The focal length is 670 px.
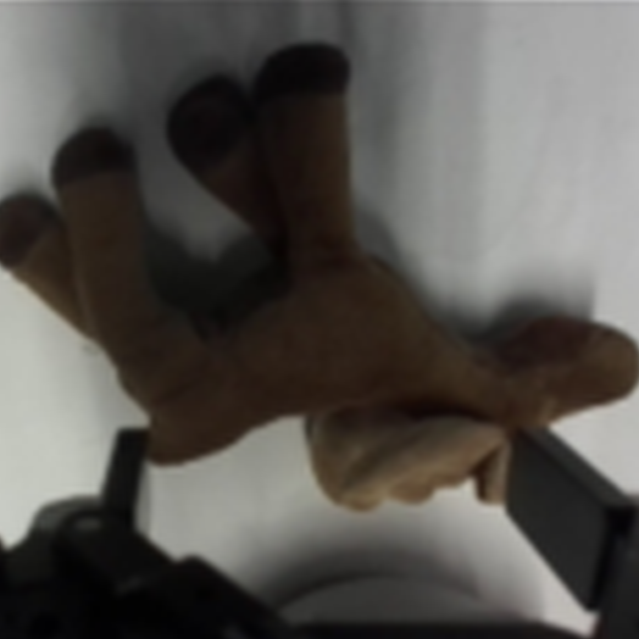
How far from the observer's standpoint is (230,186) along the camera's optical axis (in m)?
0.242

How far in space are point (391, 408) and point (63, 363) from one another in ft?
0.441

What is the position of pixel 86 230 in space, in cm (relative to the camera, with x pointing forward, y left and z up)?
(22.2, 7.9, 3.1)

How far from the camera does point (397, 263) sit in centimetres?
28.3

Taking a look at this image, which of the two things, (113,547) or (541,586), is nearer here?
(113,547)

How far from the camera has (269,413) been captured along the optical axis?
236 mm

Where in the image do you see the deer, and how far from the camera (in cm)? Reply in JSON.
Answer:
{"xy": [313, 319], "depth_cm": 22.5}

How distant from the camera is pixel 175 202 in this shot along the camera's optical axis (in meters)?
0.259

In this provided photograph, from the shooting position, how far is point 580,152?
0.283m

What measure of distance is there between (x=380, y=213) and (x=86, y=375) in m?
0.138

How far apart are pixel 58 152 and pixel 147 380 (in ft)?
0.288

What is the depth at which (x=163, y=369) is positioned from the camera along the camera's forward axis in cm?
22.4

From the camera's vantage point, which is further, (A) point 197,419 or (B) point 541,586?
(B) point 541,586

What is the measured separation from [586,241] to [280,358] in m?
0.144

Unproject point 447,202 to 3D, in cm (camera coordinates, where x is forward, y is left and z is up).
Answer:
(27.9, -4.9, 4.6)

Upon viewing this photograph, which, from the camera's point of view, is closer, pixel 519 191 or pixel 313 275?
pixel 313 275

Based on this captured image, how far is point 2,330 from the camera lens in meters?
0.260

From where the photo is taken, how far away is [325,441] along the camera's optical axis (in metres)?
0.265
